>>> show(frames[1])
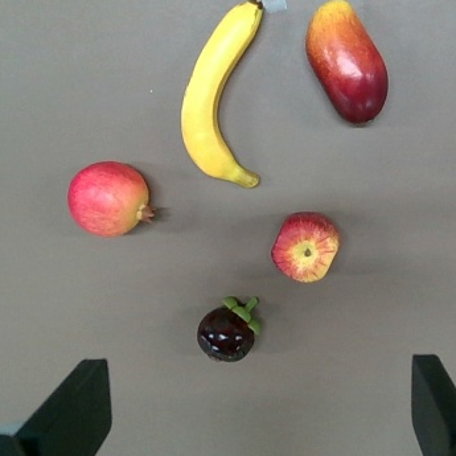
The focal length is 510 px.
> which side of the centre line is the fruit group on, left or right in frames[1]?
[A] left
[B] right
B
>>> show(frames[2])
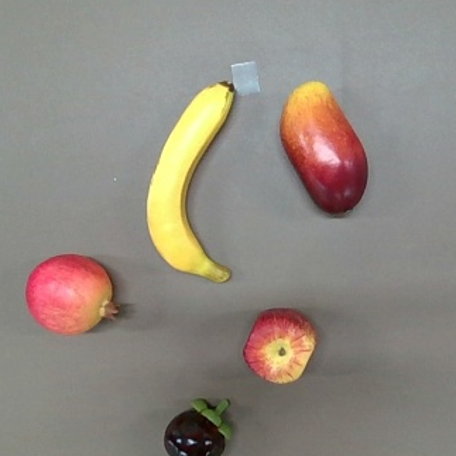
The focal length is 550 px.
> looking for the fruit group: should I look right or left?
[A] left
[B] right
B
